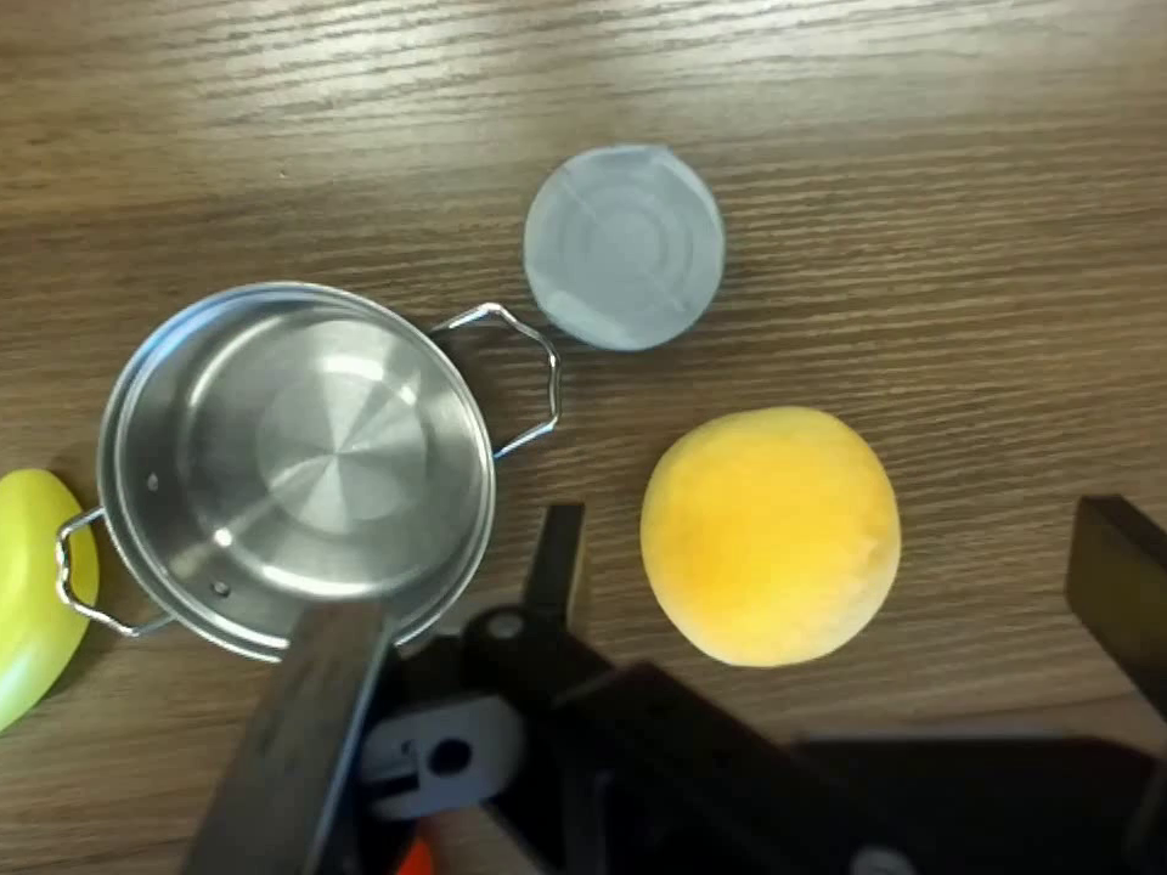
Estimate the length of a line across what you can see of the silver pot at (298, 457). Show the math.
Actual size ~ 9.8 cm
Edges: (97, 451), (493, 494)
Size in the image = sqrt((493 - 97)**2 + (494 - 451)**2) = 398 px
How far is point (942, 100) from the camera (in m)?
0.247
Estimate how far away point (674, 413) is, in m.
0.262
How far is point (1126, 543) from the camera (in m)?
0.143
